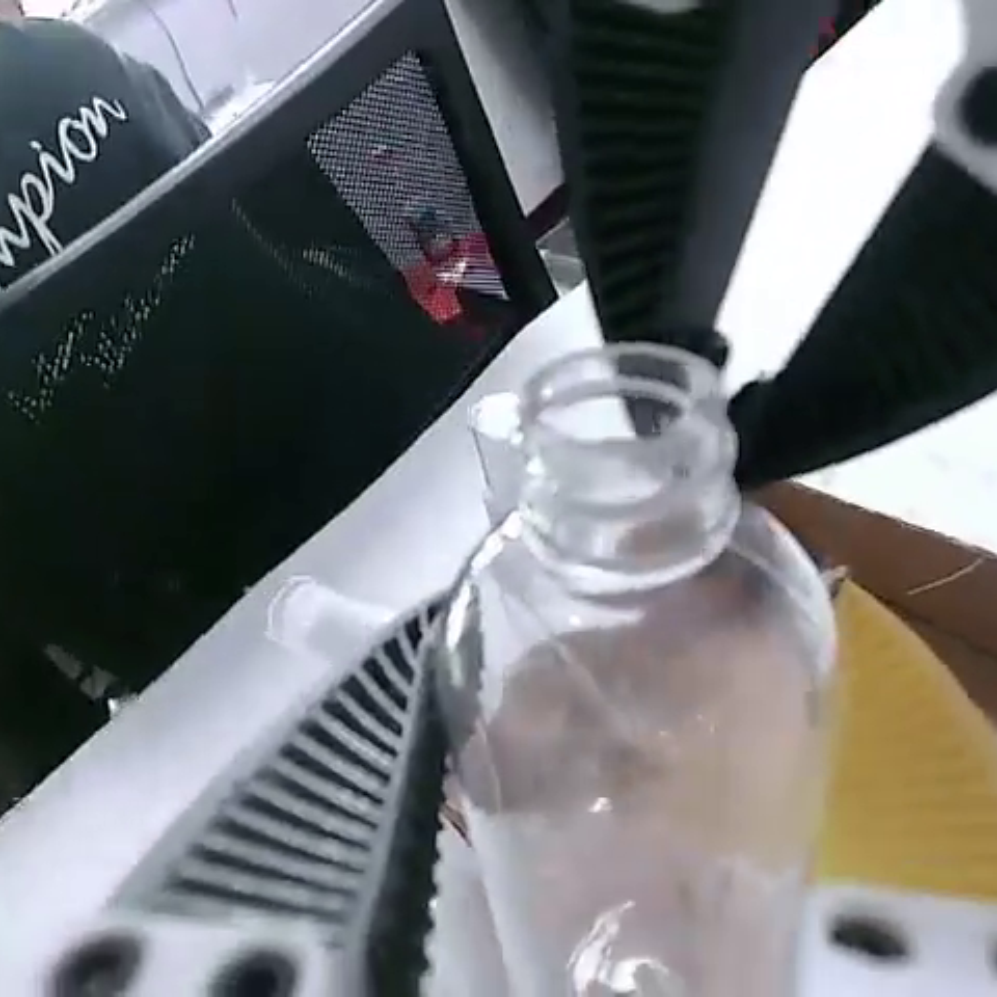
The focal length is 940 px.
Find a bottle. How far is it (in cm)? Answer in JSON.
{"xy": [636, 644], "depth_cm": 9.3}
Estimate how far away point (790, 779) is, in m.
0.094
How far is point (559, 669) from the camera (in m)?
0.095
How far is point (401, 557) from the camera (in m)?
0.477
